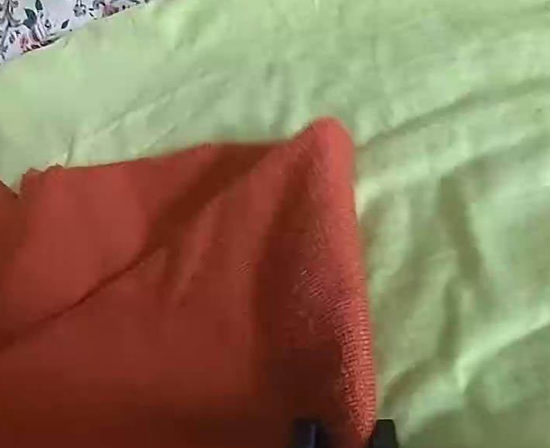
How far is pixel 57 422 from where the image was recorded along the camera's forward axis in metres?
0.137

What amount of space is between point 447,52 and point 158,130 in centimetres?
13.6

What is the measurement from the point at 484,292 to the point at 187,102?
0.552 feet

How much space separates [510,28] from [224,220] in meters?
0.151

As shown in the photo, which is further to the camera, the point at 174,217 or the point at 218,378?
the point at 174,217

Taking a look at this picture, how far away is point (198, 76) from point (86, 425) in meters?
0.177

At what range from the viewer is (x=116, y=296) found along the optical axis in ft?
0.540

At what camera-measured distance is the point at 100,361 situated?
0.488 ft

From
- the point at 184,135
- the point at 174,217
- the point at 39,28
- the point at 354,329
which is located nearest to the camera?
the point at 354,329

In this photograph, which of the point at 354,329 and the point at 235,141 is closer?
the point at 354,329

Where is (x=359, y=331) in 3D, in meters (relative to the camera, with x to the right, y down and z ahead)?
(0.021, 0.027, 0.115)

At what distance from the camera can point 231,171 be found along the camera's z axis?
17.7cm

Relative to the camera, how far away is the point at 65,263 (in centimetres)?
18.8

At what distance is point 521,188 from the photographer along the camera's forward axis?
135 millimetres

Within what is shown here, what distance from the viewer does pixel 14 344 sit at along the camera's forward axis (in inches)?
6.69

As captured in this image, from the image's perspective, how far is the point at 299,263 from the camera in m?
0.131

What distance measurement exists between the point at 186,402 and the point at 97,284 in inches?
2.91

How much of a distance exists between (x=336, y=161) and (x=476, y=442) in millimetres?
93

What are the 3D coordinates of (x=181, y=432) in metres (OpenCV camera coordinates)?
(-0.027, 0.056, 0.121)

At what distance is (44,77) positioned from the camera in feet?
1.018

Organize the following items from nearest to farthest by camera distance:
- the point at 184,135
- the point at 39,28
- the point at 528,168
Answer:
the point at 528,168
the point at 184,135
the point at 39,28

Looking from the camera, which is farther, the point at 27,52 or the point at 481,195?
the point at 27,52

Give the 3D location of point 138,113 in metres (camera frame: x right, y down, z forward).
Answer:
(-0.073, -0.060, 0.244)
